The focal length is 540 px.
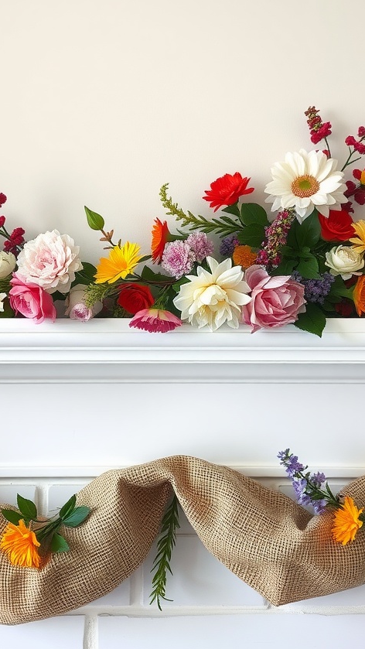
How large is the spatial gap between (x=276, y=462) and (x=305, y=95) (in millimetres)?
525

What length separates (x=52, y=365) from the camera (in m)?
0.75

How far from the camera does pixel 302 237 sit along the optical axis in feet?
2.33

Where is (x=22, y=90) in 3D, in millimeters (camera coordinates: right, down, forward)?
(-227, -332, 767)

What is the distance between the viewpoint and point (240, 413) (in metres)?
0.77

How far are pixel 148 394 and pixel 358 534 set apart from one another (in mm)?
332

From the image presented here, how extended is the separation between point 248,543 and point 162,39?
690 mm

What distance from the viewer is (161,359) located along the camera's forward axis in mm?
704

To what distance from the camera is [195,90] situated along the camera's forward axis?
76 cm

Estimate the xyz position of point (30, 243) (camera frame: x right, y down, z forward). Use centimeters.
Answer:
(-20, -11, 70)

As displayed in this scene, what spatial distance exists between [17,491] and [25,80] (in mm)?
587

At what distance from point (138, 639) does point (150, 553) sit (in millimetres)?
130

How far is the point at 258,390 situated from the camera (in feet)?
2.52

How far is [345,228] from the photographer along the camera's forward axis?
71 centimetres

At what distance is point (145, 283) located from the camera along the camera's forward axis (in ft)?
2.36

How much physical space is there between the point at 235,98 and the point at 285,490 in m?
0.56

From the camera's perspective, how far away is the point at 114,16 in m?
0.76

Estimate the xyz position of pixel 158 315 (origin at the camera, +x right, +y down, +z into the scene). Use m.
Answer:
(-0.03, -0.01, 0.67)
